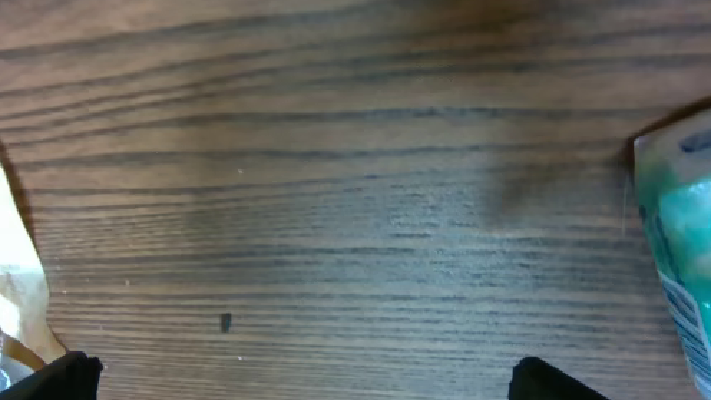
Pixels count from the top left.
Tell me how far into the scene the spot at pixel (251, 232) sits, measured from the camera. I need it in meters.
The camera is separated from the spot at pixel (251, 232) by 0.129 meters.
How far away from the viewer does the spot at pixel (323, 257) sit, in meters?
The spot at pixel (323, 257) lies at roughly 0.130 meters from the camera.
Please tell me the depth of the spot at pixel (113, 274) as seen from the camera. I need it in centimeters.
In this image, the depth of the spot at pixel (113, 274) is roughly 14.5 centimeters.
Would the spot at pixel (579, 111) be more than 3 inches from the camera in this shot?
Yes
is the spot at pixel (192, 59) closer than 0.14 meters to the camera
Yes
